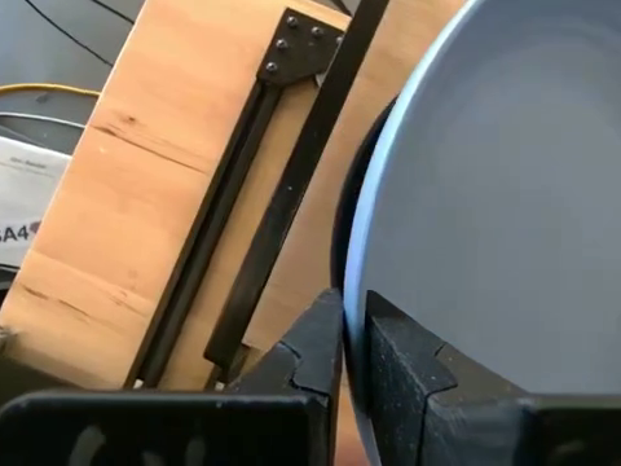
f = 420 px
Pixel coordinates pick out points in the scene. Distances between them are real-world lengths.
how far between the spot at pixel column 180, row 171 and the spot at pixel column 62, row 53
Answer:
~1.122 m
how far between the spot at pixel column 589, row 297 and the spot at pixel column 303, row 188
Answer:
~0.115 m
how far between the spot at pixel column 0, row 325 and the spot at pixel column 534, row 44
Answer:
~0.387 m
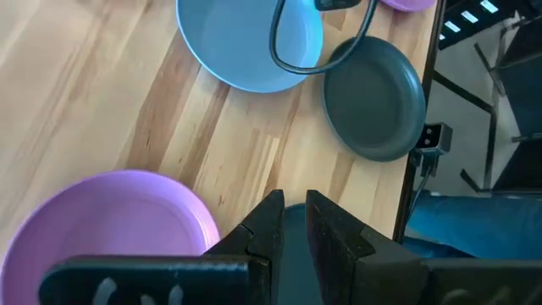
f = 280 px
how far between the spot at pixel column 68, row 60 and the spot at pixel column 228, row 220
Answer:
~0.256 m
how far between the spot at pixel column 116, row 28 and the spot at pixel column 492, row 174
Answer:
~2.396 m
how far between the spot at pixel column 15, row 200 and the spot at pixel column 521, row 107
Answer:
~2.774 m
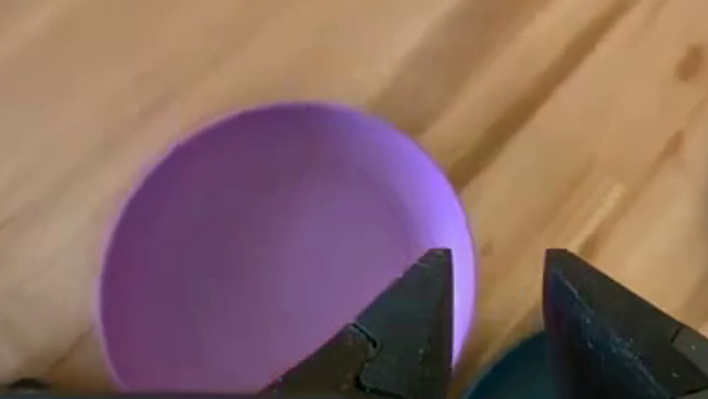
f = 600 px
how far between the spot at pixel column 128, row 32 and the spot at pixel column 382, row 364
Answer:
~0.312 m
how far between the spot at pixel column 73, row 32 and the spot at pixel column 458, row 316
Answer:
~0.257 m
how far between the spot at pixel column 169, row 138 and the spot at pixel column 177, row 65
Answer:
~0.039 m
